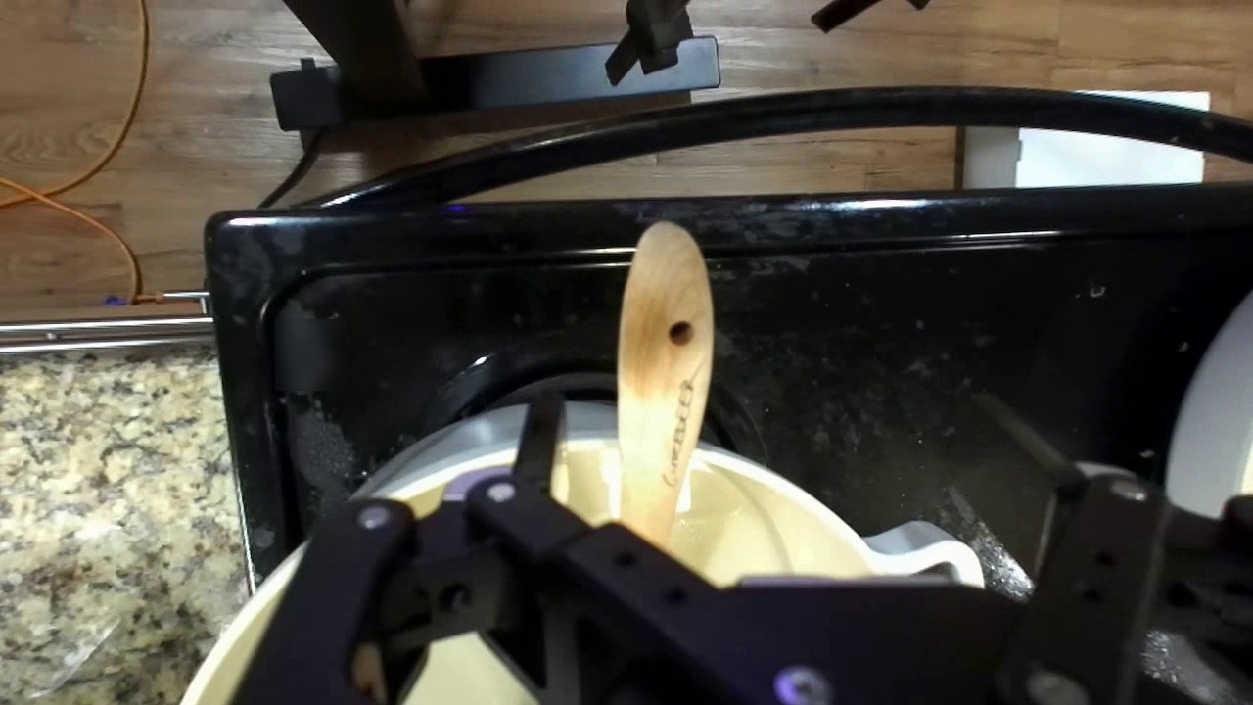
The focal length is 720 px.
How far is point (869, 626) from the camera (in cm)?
8.8
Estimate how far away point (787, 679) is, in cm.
7.0
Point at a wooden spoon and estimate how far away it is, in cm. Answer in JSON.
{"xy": [668, 302], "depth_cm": 16.7}
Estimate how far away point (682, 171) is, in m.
1.238
